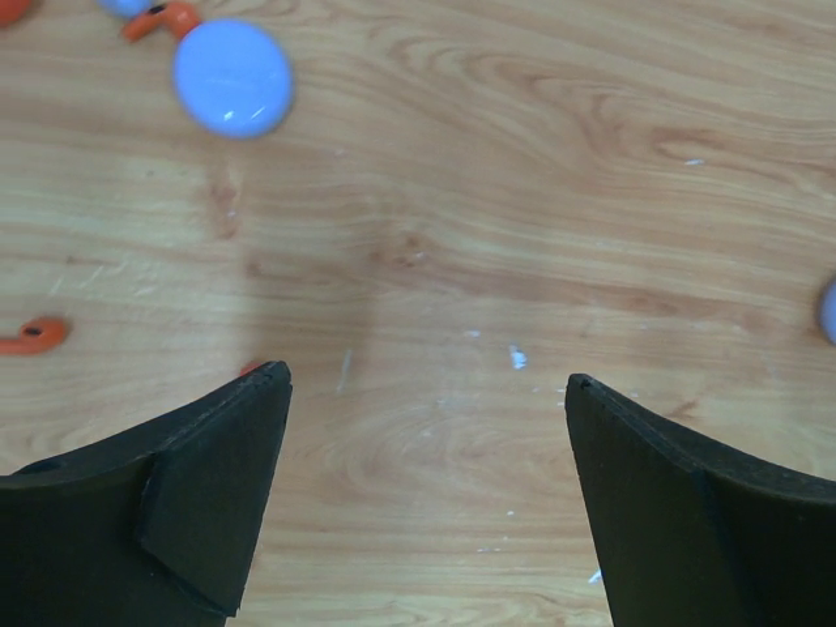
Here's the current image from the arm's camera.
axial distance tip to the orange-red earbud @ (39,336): 1.8 in
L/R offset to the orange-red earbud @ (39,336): left 6.4 in
